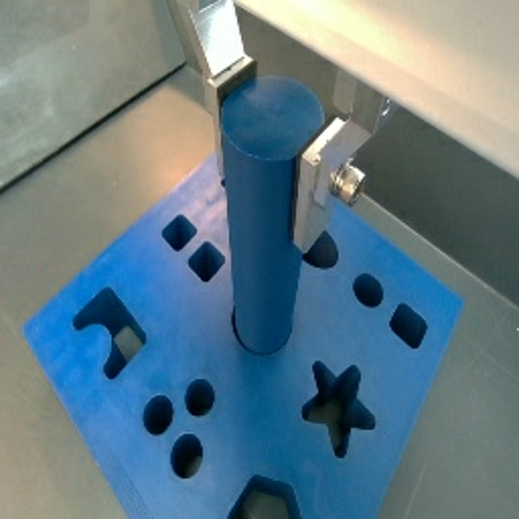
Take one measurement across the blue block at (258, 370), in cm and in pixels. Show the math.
Real size ≈ 24.4 cm
Edges: (63, 290), (408, 433)
Size in the image = √((408 - 63)² + (433 - 290)²) = 373 px
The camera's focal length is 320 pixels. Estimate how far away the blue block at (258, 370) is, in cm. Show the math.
Depth = focal length × real size / size in the image = 320 × 24.4 / 373 = 20.9 cm
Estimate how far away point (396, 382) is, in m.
0.204
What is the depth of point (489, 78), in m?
0.063
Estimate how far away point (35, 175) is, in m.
0.353
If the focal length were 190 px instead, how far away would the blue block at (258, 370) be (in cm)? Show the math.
Depth = focal length × real size / size in the image = 190 × 24.4 / 373 = 12.4 cm
